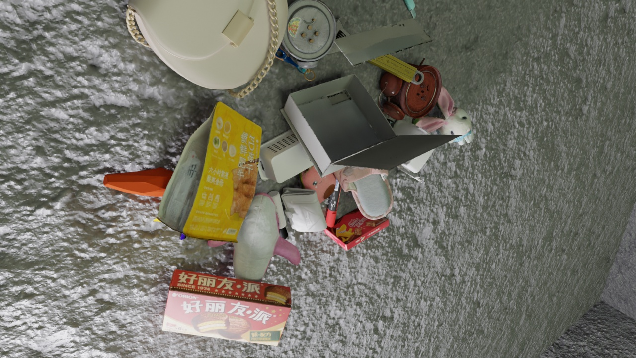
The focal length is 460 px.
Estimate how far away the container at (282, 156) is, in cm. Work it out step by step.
Edge pixels: (258, 171), (302, 146)
Physical size: about 10.2 cm
Size in pixels = sqrt((302 - 258)^2 + (171 - 146)^2) = 51 px
Depth = focal length * physical size / size in pixels = 460 * 10.2 / 51 = 92.0 cm
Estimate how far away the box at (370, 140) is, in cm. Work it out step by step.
Edge pixels: (282, 110), (462, 134)
Physical size: about 31.8 cm
Size in pixels = sqrt((462 - 282)^2 + (134 - 110)^2) = 182 px
Depth = focal length * physical size / size in pixels = 460 * 31.8 / 182 = 80.4 cm
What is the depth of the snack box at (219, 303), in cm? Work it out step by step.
Edge pixels: (167, 299), (288, 316)
Physical size: about 24.3 cm
Size in pixels = sqrt((288 - 167)^2 + (316 - 299)^2) = 122 px
Depth = focal length * physical size / size in pixels = 460 * 24.3 / 122 = 91.6 cm
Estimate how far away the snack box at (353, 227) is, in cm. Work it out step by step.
Edge pixels: (340, 246), (387, 218)
Physical size: about 13.2 cm
Size in pixels = sqrt((387 - 340)^2 + (246 - 218)^2) = 55 px
Depth = focal length * physical size / size in pixels = 460 * 13.2 / 55 = 110.4 cm
